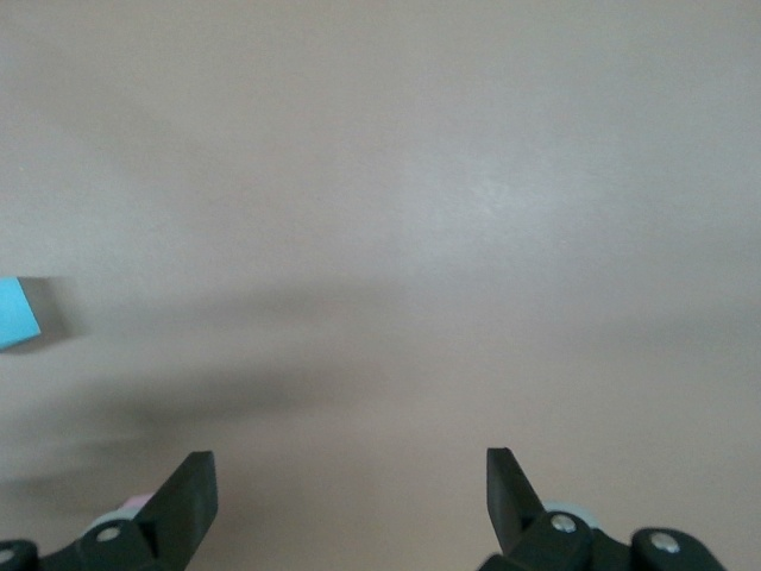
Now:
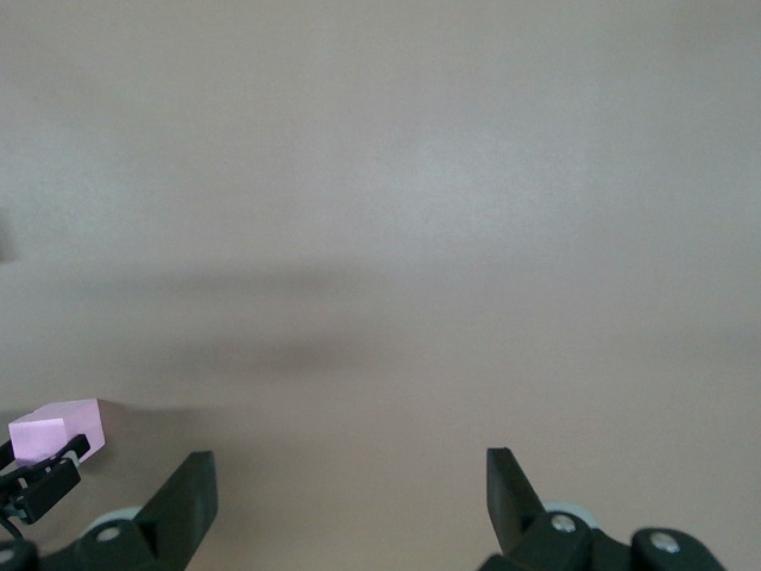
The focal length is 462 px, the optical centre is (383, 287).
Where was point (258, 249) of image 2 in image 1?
[363, 297]
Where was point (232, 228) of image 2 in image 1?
[331, 277]
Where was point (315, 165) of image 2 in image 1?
[423, 195]
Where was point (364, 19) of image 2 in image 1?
[467, 23]
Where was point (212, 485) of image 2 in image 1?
on the gripper
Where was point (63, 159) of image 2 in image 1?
[132, 216]
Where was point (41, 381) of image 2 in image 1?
[119, 474]
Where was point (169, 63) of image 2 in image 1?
[247, 95]
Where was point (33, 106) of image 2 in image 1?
[97, 160]
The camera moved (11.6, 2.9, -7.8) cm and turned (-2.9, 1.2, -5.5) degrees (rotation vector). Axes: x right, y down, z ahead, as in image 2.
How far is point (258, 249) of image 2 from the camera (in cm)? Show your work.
Match in image 1: (363, 297)
Lens distortion: small
Without the rotation = (363, 297) rotated by (2.9, -1.2, 5.5) degrees = (354, 271)
Disparity in x = 354 − 258 = 96 px
Pixels from centre = 354 − 383 = -29 px
Depth = (focal length × move right − pixels from centre × move ahead) / disparity = (462 × 11.6 − (-29) × (-7.8)) / 96 = (5359.2 − 226.2) / 96 = 5133 / 96 = 53.5 cm
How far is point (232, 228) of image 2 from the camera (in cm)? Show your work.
Match in image 1: (331, 277)
Lens distortion: small
Without the rotation = (331, 277) rotated by (2.9, -1.2, 5.5) degrees = (323, 248)
Disparity in x = 323 − 232 = 91 px
Pixels from centre = 323 − 383 = -60 px
Depth = (focal length × move right − pixels from centre × move ahead) / disparity = (462 × 11.6 − (-60) × (-7.8)) / 91 = (5359.2 − 468) / 91 = 4891.2 / 91 = 53.7 cm
